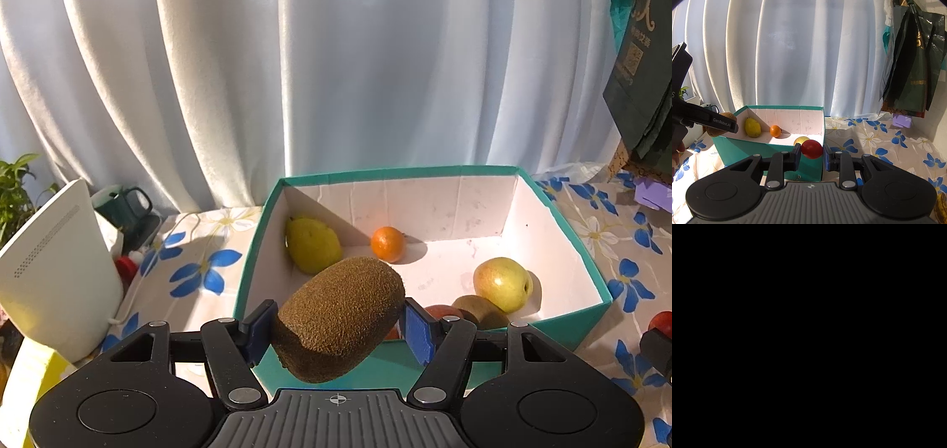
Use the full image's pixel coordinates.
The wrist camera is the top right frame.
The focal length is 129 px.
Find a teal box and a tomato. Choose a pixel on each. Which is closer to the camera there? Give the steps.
Teal box: at (744, 150), depth: about 25.0 cm
Tomato: at (811, 149), depth: about 13.1 cm
Comparison: 13.1 < 25.0
Closer to the camera: tomato
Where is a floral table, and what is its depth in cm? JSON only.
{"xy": [878, 138], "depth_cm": 42.9}
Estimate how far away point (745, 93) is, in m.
0.523
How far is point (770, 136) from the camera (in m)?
0.449
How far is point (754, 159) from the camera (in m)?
0.080
